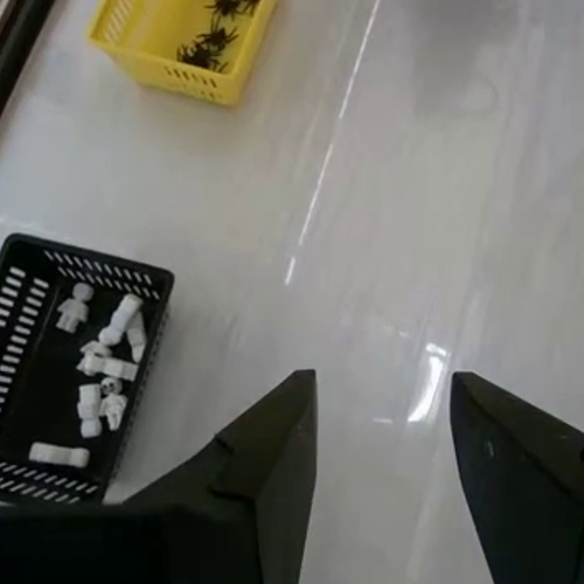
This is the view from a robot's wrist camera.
Is the yellow basket at (141, 30) down or up from the black basket at (5, 409), going by the image?
Up
To place the yellow basket at (141, 30) at the black basket at (5, 409), which direction across the image would it travel, left or right?
Left
